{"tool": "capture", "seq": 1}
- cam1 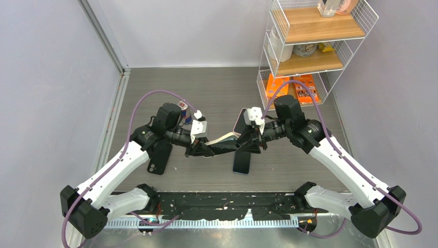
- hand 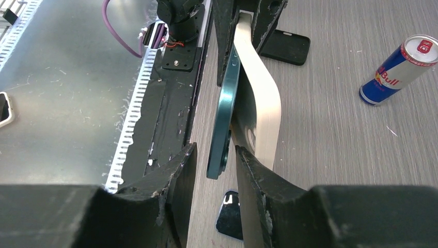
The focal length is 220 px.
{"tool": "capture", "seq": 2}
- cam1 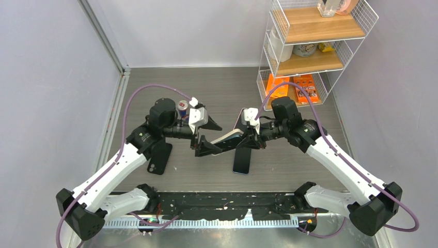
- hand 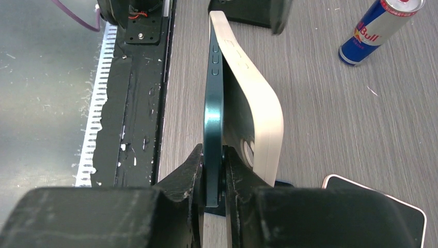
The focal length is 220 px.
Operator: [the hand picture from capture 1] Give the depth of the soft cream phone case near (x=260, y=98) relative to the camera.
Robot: 0.115 m.
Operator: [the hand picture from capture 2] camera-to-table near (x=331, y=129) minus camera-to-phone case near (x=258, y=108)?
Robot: 0.297 m.
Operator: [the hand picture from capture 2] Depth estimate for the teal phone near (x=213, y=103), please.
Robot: 0.089 m.
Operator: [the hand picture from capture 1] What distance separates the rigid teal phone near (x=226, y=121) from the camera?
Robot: 0.115 m.
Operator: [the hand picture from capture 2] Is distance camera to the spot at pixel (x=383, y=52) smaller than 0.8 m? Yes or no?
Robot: Yes.
